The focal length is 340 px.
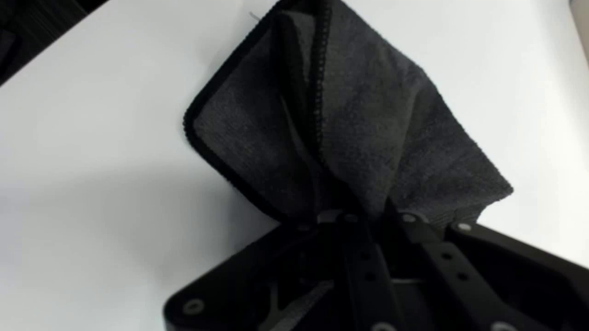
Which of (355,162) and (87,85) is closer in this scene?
(355,162)

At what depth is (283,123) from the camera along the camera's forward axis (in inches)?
6.48

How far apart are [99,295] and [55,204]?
2.09 inches

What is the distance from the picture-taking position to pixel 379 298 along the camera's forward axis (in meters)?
0.08

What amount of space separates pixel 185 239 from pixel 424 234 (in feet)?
0.41

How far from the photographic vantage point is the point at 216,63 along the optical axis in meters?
0.19

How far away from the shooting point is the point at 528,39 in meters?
0.21

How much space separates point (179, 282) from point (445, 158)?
14.9 centimetres

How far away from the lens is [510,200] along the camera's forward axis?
0.20 metres

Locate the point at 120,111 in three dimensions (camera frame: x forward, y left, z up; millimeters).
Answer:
(185, 96, 30)

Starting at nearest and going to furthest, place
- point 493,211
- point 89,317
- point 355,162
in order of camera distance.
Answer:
point 355,162 → point 89,317 → point 493,211

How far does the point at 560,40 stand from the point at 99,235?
0.30 metres

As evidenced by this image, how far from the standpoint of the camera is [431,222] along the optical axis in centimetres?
15.4

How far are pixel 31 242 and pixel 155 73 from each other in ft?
0.36

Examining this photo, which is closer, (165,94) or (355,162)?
(355,162)

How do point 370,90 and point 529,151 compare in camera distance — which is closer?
point 370,90

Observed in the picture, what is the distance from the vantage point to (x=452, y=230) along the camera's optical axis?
119 mm

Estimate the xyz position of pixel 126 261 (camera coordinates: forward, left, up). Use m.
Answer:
(0.179, 0.090, -0.050)

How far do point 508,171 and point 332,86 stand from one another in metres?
0.14

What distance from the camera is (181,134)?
0.19 meters

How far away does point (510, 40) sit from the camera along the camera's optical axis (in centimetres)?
21.1

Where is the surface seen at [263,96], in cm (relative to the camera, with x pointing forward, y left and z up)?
(16.8, 1.6, 3.5)

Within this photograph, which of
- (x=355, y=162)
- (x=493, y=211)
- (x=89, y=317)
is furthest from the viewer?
(x=493, y=211)
